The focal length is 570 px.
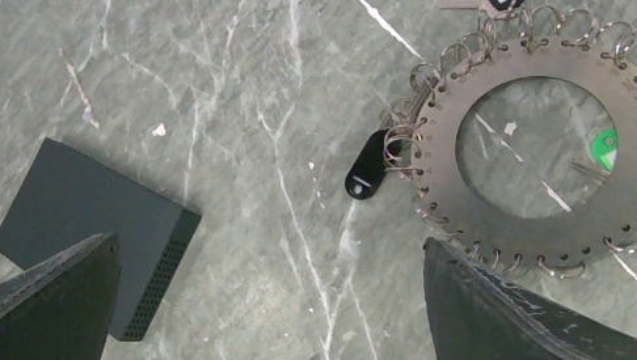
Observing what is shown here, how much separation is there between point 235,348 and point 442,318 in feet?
0.874

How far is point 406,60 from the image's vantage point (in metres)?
0.379

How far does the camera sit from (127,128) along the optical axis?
45.5cm

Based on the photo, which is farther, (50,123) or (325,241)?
(50,123)

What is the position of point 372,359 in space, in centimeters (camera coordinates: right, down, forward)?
(3.2, 10.6, 33.6)

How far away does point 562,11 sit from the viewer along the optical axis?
35.0cm

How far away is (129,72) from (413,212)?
10.76 inches

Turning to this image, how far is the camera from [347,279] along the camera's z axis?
355 mm

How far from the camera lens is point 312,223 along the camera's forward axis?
373 millimetres

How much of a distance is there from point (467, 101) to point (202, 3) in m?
0.236

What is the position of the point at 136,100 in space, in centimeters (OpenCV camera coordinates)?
(-15.0, -6.6, 46.0)

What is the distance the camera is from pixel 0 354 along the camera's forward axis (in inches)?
3.41

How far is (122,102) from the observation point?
465mm

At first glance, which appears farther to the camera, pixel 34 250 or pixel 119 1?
pixel 119 1

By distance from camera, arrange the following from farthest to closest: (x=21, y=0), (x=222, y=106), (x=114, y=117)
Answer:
(x=21, y=0)
(x=114, y=117)
(x=222, y=106)

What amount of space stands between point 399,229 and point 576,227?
98mm

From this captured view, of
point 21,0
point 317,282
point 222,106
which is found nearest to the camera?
point 317,282

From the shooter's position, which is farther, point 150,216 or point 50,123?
point 50,123

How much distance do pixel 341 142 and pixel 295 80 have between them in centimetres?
6.2

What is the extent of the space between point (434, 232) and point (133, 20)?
32.1 centimetres

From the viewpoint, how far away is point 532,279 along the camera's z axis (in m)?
0.316

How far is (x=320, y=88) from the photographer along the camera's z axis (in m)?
0.398

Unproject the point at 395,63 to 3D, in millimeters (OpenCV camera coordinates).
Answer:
(51, -78, 382)
